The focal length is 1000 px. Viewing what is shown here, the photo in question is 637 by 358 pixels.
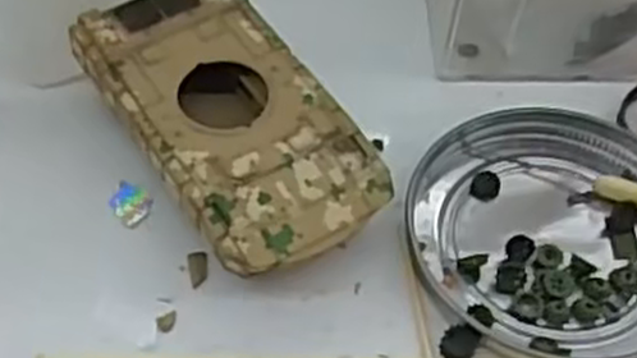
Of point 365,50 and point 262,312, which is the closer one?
point 262,312

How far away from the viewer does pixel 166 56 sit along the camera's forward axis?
10.94 inches

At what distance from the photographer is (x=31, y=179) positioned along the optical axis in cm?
28.0

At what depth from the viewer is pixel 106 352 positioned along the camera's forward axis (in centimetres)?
24.8

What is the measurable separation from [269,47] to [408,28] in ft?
0.21

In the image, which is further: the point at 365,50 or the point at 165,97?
the point at 365,50

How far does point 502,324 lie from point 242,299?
67mm

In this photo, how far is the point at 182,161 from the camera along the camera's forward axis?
0.26 m

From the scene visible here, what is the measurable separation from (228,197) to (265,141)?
20 mm

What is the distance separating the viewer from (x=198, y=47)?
0.920 ft

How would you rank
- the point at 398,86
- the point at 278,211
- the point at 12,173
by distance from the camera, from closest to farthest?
the point at 278,211
the point at 12,173
the point at 398,86

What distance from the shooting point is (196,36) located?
0.28 meters

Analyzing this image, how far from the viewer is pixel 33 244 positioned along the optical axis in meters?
0.27

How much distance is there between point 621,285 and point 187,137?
0.12 meters

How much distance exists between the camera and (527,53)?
0.31m

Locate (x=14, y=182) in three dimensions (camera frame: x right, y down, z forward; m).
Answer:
(-0.086, 0.001, 0.279)

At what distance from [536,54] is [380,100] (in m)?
0.05

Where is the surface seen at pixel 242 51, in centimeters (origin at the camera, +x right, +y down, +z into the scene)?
(-2.1, -3.6, 28.1)

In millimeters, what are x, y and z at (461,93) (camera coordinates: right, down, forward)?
(43, -26, 312)

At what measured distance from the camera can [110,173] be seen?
0.28m

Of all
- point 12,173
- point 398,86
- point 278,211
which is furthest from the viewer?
point 398,86

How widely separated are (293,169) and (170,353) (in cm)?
5.7
